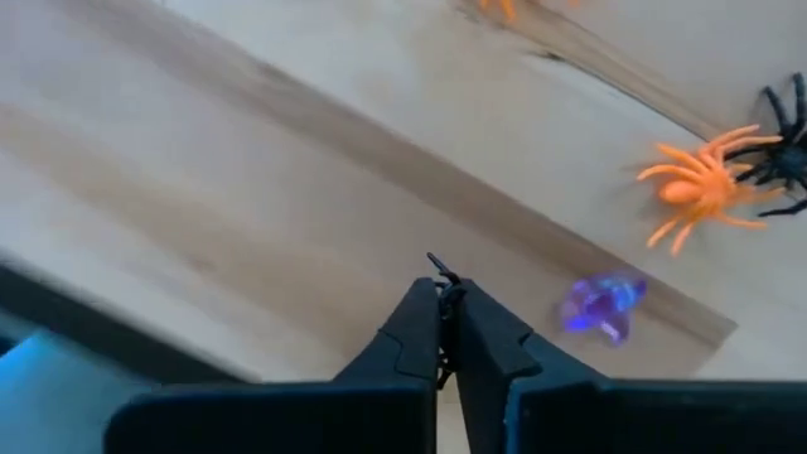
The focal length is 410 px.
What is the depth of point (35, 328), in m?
0.140
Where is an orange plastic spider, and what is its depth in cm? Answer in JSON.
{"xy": [696, 186], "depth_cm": 10.7}
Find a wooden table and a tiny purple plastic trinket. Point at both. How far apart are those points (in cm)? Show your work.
Wooden table: pixel (252, 177), depth ~ 11.7 cm
Tiny purple plastic trinket: pixel (600, 307), depth ~ 12.1 cm
Difference across the image ~ 10.8 cm
Depth difference = 12.1 - 11.7 = 0.4 cm
Total distance = sqrt(difference across the image**2 + depth difference**2) = sqrt(10.8**2 + 0.4**2) = 10.8 cm
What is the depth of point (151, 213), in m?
0.123
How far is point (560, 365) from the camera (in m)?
0.063
